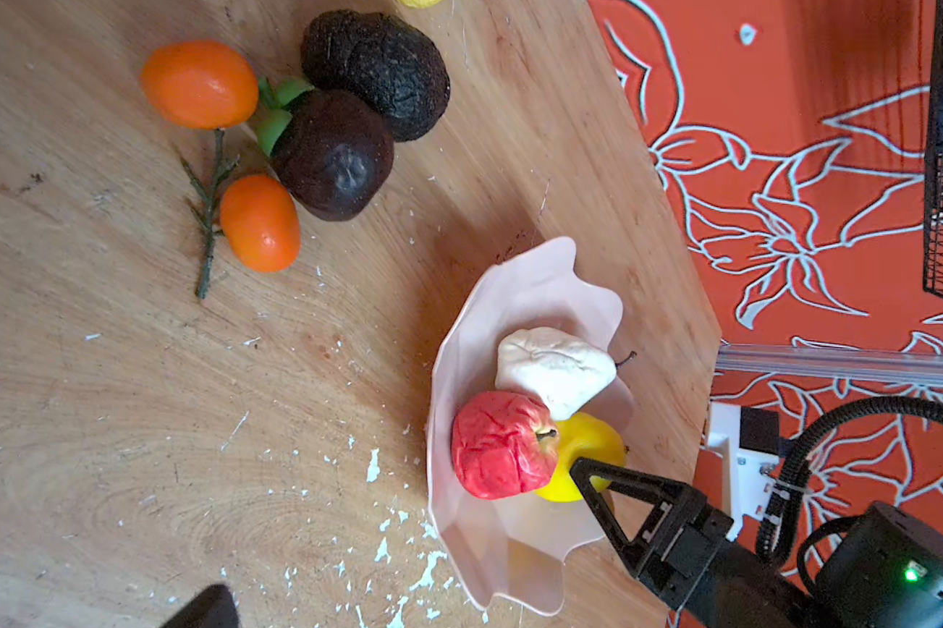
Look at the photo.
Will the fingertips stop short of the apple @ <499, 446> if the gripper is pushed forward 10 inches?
Nope.

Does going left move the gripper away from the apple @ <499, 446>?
Yep.

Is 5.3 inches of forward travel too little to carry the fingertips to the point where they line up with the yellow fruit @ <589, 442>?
Yep.

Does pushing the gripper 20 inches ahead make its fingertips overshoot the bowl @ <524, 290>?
Yep.

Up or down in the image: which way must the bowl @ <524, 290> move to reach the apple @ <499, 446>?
Down.

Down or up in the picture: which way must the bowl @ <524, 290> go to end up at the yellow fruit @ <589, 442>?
Down.

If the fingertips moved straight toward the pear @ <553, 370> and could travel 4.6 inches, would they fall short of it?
Yep.

